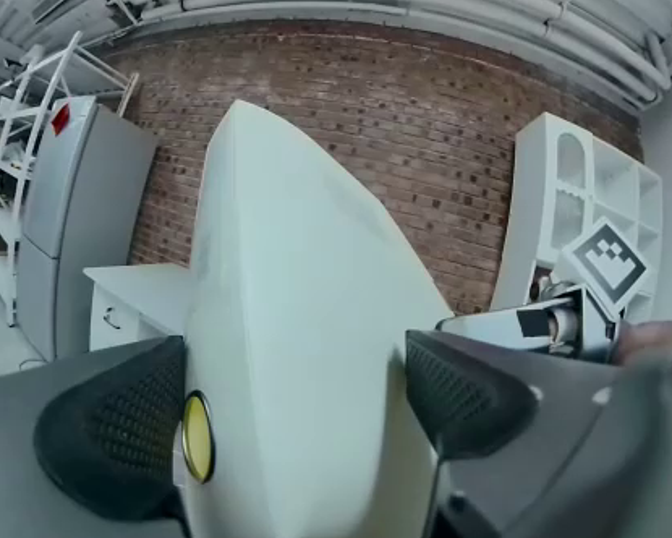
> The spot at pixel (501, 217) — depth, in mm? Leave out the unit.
1154
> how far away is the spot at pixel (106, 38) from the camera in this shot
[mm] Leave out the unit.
1041
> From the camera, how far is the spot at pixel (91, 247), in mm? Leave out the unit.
967
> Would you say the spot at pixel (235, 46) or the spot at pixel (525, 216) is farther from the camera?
spot at pixel (235, 46)
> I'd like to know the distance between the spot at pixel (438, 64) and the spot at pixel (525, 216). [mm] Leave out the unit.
983
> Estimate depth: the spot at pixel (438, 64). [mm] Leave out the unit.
1080
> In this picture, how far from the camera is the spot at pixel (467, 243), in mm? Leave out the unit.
1183
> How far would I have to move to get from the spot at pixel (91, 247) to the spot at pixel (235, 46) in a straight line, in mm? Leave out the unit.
1607
